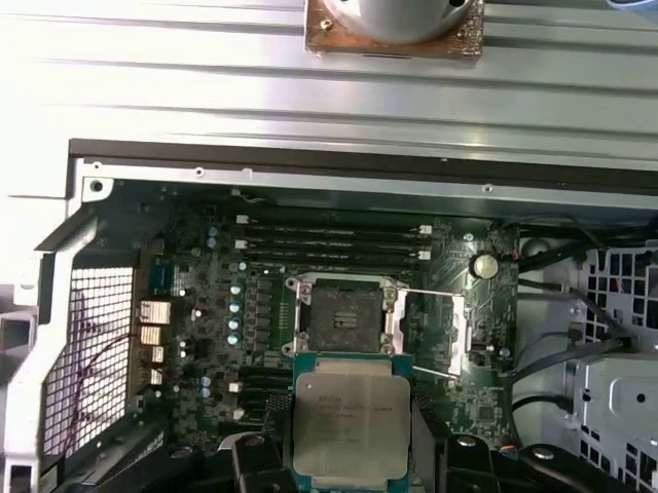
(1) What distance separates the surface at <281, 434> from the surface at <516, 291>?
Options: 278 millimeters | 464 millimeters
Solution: 278 millimeters
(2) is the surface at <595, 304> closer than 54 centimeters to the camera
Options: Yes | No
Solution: Yes
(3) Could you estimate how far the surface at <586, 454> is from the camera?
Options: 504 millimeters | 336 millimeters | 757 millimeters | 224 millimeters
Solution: 336 millimeters
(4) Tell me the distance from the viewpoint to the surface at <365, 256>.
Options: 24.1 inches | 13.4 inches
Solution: 13.4 inches
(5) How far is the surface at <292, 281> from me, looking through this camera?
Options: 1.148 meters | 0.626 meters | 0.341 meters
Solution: 0.341 meters
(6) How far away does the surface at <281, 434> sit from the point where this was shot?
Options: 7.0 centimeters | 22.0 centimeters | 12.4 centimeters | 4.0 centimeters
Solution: 12.4 centimeters
